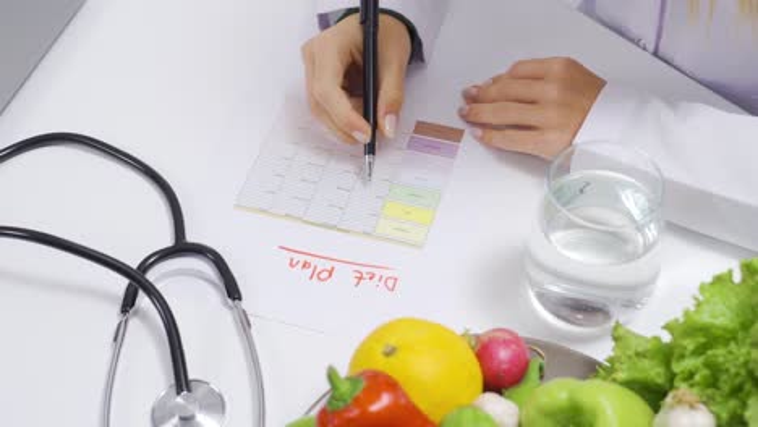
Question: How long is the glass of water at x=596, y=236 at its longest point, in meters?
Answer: 0.124 meters.

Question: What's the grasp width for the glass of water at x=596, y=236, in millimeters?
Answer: 81 millimeters.

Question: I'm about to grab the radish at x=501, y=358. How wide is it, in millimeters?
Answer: 36 millimeters.

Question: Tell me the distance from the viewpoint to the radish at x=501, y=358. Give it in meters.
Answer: 0.813 meters.

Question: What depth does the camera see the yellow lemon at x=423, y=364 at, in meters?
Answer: 0.785 meters.

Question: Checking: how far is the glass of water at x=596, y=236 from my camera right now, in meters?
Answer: 0.866 meters.

